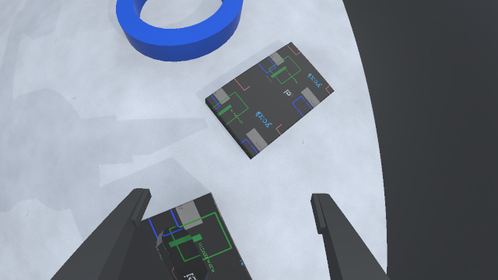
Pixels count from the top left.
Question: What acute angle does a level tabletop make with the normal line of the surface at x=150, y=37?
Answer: 90°.

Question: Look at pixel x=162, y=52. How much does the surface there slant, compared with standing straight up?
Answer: 0°.

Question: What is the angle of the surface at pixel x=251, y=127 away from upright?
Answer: 90°.

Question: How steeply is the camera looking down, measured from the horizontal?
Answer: 76°.

